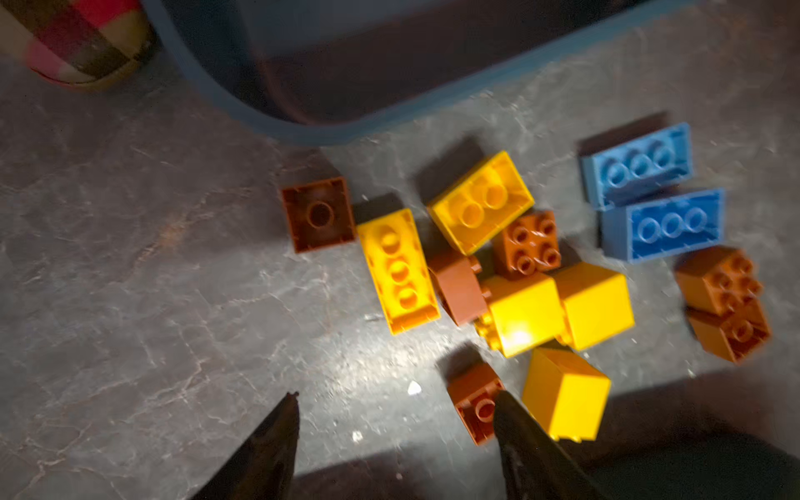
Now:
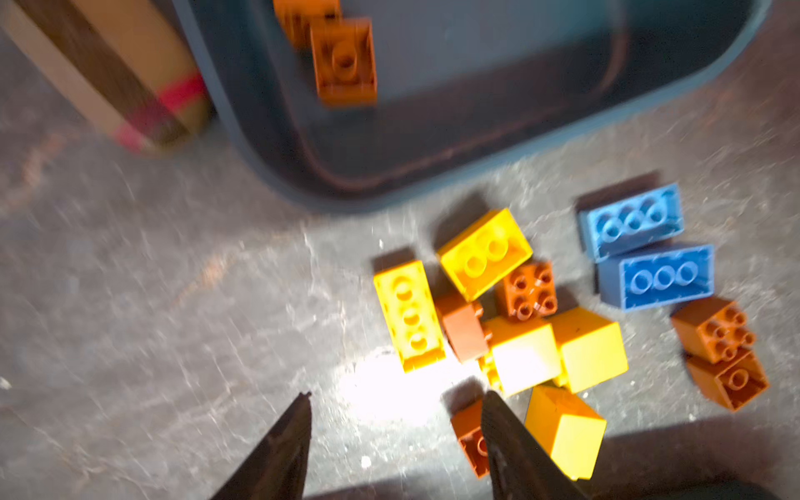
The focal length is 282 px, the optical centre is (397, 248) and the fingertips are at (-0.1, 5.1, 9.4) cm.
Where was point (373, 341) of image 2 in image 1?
[361, 307]
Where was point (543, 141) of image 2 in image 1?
[537, 55]
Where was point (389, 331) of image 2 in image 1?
[376, 290]
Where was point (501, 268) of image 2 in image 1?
[499, 218]
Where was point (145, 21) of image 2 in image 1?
out of view
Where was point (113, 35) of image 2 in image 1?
out of view
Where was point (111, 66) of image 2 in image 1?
out of view
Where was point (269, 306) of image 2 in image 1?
[240, 272]
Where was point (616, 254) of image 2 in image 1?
[621, 202]
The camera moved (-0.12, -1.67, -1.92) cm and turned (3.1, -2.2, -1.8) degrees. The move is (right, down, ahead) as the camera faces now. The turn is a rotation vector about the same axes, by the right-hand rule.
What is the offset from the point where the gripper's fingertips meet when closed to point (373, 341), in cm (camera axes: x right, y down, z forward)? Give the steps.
In image 1: (361, 307)
Lens distortion: small, but non-square pixels can throw off triangulation
Estimated depth ≈ 19.3 cm
Right of the camera ≈ -1.6 cm
Down from the camera ≈ 6.0 cm
From the fingertips = (right, down, depth) − fingertips = (-1.6, 6.0, 19.3) − (-0.1, 5.1, 9.4) = (-1.5, 0.9, 9.9) cm
Between the fingers? no
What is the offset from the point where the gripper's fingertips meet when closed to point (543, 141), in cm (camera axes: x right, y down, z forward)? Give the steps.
In image 1: (537, 55)
Lens distortion: small
Corrected for the turn = (537, 55) rotated by (-3.1, 2.2, 1.8) degrees = (551, 78)
Disparity in y = 78 − 141 = -63 px
Pixels from centre = 78 − 248 = -170 px
Depth = (focal length × move down − pixels from centre × move ahead) / disparity = (282 × (-1.67) − (-170) × (-1.92)) / (-63) = (-470.94 − 326.4) / (-63) = -797.34 / (-63) = 12.7 cm
Right of the camera ≈ 6.6 cm
Down from the camera ≈ -4.5 cm
From the fingertips = (right, down, depth) − fingertips = (6.6, -4.5, 12.7) − (-0.1, 5.1, 9.4) = (6.7, -9.6, 3.3) cm
Between the fingers? no
